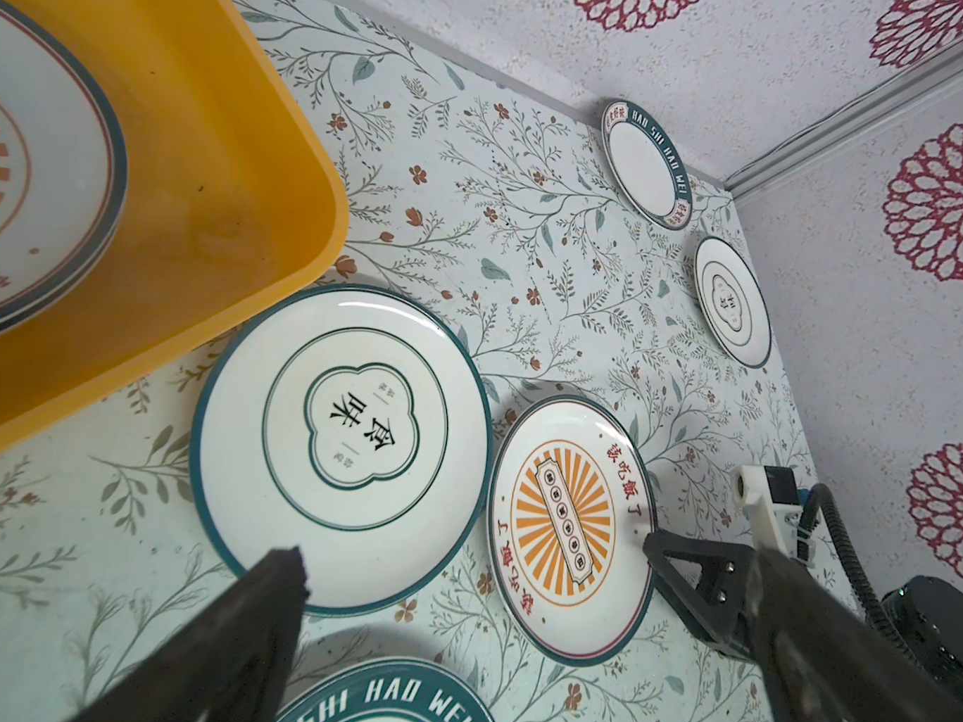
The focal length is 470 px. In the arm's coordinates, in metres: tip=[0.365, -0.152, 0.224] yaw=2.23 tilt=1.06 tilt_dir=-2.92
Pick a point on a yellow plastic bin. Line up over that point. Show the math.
Yellow plastic bin: pixel (218, 142)
Spot straight below the gripper: (271, 562)
Offset right in the image ≈ -0.078 m
Offset up in the image ≈ 0.222 m
Image right, in the arm's axes = (cos(yaw), sin(yaw)) = (cos(2.23), sin(2.23)) = (-0.612, 0.790)
Image up, in the arm's axes = (-sin(yaw), cos(yaw)) = (-0.790, -0.612)
Move = offset right * image right + offset up * image up = -0.078 * (-0.612, 0.790) + 0.222 * (-0.790, -0.612) = (-0.128, -0.197) m
New position = tip + move = (0.365, -0.152) + (-0.128, -0.197) = (0.237, -0.349) m
Distance to move = sqrt((-0.128)^2 + (-0.197)^2) = 0.235 m
Lined up to begin with (within 0.02 m)? 0.235 >= 0.02, so no
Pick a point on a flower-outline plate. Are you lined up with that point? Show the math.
Flower-outline plate: pixel (341, 427)
Spot straight below the gripper: (271, 562)
Offset right in the image ≈ 0.025 m
Offset up in the image ≈ 0.069 m
Image right, in the arm's axes = (cos(yaw), sin(yaw)) = (cos(2.23), sin(2.23)) = (-0.612, 0.790)
Image up, in the arm's axes = (-sin(yaw), cos(yaw)) = (-0.790, -0.612)
Move = offset right * image right + offset up * image up = 0.025 * (-0.612, 0.790) + 0.069 * (-0.790, -0.612) = (-0.070, -0.022) m
New position = tip + move = (0.365, -0.152) + (-0.070, -0.022) = (0.295, -0.174) m
Distance to move = sqrt((-0.070)^2 + (-0.022)^2) = 0.073 m
Lined up (within 0.02 m)? 0.073 >= 0.02, so no
